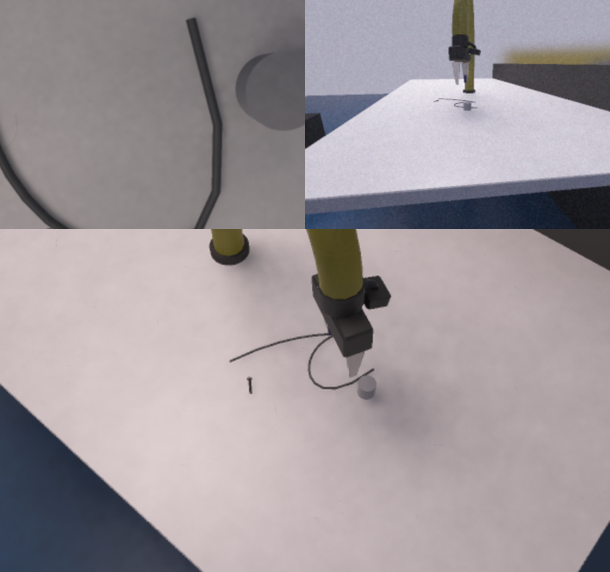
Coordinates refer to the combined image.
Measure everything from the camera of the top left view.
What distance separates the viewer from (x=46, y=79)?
0.769 feet

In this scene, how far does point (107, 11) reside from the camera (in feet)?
0.753

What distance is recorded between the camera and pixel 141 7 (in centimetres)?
22.8

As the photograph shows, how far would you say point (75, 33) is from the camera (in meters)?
0.231

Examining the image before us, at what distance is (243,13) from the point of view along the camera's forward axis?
22.6cm

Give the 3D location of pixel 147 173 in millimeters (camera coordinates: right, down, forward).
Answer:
(-3, 32, 237)

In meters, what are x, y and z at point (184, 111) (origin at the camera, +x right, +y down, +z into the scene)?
(0.017, -0.002, 0.233)

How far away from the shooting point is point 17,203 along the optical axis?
24.2 centimetres

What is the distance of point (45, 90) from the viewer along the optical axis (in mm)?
235

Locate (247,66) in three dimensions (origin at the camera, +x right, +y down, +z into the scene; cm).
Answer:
(4.6, -2.4, 21.7)

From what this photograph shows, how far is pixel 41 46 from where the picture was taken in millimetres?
233

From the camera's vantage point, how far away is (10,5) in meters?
0.231

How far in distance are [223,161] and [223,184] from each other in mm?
13
